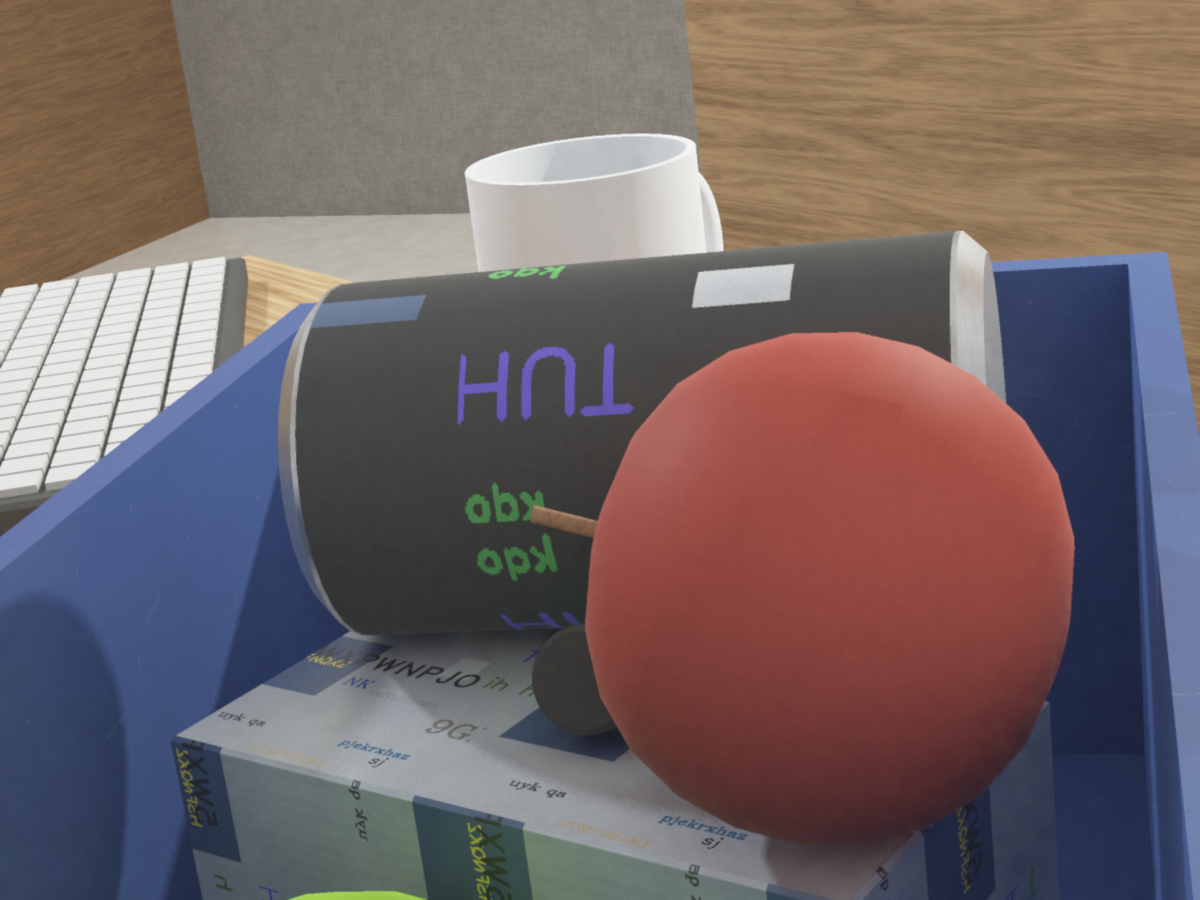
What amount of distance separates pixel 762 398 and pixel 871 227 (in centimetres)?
94.3

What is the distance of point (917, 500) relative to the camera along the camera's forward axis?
0.257 meters

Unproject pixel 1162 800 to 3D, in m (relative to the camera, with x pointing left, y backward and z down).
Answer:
(-0.087, -0.315, 0.054)

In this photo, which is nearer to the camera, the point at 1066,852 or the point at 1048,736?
the point at 1048,736

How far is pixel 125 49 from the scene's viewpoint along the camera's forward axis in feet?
15.312

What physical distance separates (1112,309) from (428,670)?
0.172 metres

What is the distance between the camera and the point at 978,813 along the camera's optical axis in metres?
0.310

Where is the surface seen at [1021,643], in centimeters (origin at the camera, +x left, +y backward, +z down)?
(-5.4, -26.2, 2.5)

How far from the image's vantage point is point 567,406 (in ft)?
1.107

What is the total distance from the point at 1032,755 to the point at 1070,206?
0.778 metres

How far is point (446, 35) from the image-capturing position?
453.1 centimetres

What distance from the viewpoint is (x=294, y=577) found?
45.4cm

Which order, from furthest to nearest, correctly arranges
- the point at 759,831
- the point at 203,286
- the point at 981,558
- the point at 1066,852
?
the point at 203,286 > the point at 1066,852 > the point at 759,831 > the point at 981,558

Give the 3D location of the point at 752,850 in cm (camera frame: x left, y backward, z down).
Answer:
(-2.2, -29.4, 5.8)

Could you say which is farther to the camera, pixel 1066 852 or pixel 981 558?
pixel 1066 852

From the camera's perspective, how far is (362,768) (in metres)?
0.333

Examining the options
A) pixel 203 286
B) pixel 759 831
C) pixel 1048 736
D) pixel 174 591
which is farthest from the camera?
pixel 203 286

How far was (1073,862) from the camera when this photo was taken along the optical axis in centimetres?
42.9

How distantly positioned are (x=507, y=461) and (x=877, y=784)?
0.102 meters

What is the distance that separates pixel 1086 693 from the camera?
46.7cm

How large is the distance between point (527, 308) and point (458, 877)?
9.7cm

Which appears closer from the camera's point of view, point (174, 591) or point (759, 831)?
point (759, 831)

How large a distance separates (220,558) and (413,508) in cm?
8.6
